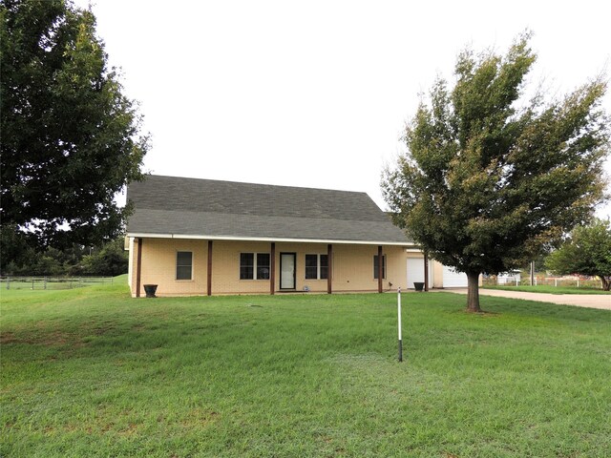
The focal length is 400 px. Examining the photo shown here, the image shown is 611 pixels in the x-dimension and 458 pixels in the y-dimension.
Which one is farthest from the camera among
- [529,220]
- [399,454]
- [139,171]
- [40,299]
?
[40,299]

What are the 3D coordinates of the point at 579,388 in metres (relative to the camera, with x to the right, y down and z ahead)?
(3.32, 1.93, 4.86)

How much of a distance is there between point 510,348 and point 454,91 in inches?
286

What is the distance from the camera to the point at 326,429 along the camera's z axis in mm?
3736

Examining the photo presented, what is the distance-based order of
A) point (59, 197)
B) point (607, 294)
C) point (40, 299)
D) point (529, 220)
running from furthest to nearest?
point (607, 294) → point (40, 299) → point (529, 220) → point (59, 197)

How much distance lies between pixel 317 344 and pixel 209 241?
34.7 ft

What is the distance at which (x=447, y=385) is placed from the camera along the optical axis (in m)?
5.03

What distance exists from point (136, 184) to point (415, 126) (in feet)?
46.5

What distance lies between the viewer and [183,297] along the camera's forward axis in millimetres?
16078

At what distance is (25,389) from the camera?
478cm

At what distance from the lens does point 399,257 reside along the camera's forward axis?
2106cm

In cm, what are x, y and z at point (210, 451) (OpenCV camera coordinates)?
(-78, 183, 329)

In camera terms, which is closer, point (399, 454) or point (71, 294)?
point (399, 454)

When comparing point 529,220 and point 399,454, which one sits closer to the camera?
point 399,454

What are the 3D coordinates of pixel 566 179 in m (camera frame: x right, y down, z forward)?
(6.19, -1.16, 9.52)

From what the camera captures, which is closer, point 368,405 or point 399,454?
point 399,454

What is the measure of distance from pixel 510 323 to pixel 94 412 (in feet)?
30.4

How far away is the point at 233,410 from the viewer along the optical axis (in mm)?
4145

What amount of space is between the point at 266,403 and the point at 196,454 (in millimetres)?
1193

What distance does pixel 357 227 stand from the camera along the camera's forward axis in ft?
66.4

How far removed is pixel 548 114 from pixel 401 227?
4.85 meters

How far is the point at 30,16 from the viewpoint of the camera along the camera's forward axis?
6.10 metres

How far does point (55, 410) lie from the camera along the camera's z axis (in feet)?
13.5
